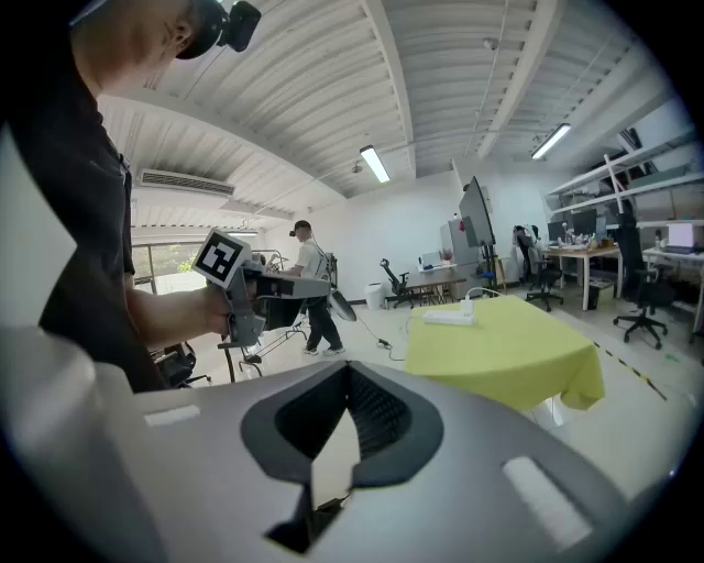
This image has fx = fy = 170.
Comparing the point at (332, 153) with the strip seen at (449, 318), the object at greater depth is the point at (332, 153).
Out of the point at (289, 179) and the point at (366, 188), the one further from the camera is the point at (366, 188).
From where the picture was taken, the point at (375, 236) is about 3.87 m away.
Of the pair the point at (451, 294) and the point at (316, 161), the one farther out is the point at (451, 294).
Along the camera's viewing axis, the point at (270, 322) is 0.24 m out.
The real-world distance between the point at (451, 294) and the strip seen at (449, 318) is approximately 3.06 m.
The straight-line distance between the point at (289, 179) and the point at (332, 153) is 1.01 m.
